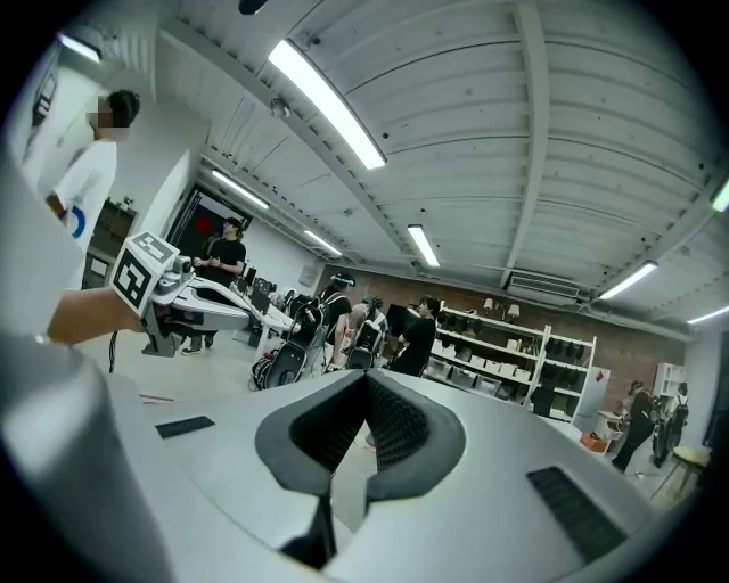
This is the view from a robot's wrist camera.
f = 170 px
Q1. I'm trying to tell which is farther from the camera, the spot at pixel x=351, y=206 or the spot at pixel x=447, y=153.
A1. I'd go with the spot at pixel x=351, y=206.

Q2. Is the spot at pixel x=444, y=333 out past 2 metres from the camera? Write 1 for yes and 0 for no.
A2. 1

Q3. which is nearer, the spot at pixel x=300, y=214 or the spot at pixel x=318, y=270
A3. The spot at pixel x=300, y=214, I think.

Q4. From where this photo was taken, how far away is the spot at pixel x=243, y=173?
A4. It's about 2.68 metres away.

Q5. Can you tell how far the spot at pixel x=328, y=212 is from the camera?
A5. Maybe 3.53 metres.

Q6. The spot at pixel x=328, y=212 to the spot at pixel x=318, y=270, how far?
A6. ~2.89 metres

